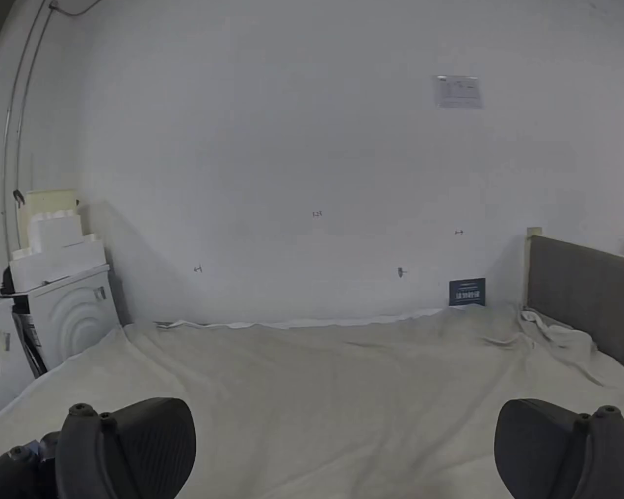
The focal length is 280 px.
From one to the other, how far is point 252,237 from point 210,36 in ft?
3.68

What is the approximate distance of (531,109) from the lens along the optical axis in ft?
3.00

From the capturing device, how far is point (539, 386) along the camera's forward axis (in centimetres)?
45.2

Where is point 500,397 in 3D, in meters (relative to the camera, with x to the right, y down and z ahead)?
(0.421, 0.334, 0.473)

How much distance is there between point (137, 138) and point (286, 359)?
1.42 m

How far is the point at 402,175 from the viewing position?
1094mm

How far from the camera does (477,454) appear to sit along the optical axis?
0.36 metres

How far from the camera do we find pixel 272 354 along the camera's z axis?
2.893 feet

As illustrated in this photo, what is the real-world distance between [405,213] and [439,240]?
18.5cm

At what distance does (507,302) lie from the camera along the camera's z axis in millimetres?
1054

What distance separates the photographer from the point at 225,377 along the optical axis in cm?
75.8

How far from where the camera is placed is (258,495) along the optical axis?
0.36 m

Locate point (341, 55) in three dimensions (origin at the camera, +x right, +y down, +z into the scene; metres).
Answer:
(0.108, -0.876, 1.062)

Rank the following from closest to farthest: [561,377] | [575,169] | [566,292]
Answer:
1. [561,377]
2. [566,292]
3. [575,169]

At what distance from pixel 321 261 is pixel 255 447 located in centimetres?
82.8

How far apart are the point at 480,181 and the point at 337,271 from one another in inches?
29.25

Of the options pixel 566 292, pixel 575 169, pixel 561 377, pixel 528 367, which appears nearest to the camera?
pixel 561 377

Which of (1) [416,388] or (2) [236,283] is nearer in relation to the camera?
(1) [416,388]

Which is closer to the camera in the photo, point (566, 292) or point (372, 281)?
point (566, 292)

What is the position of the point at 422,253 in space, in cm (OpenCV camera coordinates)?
(46.5, 1.4, 112.2)

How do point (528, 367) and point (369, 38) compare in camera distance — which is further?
point (369, 38)

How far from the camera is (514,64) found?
35.25 inches

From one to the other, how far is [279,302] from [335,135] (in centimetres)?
78.4
